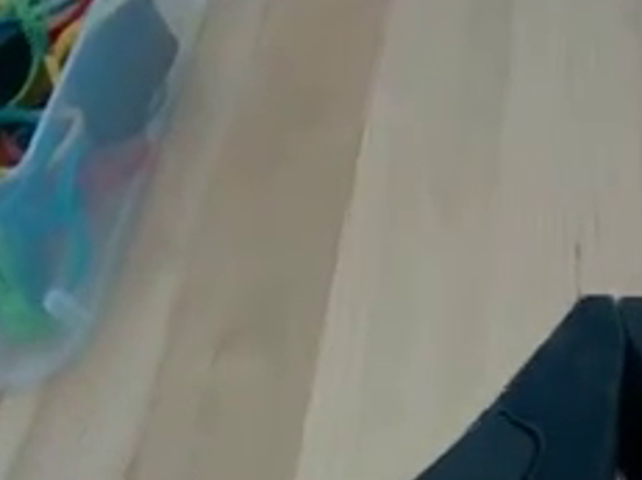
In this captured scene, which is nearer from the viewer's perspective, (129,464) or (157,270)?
(129,464)

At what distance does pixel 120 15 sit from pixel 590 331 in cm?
24.3

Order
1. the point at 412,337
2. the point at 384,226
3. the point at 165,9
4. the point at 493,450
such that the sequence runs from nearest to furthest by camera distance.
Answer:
the point at 493,450 → the point at 412,337 → the point at 384,226 → the point at 165,9

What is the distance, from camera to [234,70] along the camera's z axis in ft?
1.094

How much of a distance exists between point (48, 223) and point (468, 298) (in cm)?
11.7

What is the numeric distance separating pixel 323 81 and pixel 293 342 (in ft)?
0.326

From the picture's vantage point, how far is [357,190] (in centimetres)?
28.7

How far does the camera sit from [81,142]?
0.934ft

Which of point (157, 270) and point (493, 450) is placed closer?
point (493, 450)

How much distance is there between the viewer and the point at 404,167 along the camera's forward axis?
0.286 meters

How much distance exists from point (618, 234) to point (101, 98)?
0.532 feet

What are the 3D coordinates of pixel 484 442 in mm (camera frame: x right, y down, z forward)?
(13, 16, 70)

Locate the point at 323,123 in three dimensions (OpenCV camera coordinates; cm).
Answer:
(0.2, -3.9, 30.7)

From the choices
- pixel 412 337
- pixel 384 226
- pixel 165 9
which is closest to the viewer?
pixel 412 337

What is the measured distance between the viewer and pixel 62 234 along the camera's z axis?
0.907 feet

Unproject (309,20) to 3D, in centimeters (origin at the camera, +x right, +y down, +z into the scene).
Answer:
(-0.3, -8.1, 33.7)

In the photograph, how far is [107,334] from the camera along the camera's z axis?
28.7cm

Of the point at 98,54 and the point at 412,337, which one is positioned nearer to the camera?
the point at 412,337

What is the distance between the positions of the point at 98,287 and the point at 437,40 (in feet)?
0.445

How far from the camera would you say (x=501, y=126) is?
0.283 m

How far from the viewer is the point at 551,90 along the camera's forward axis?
0.285 metres

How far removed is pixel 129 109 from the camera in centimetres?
31.2

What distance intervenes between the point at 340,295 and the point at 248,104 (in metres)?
0.088
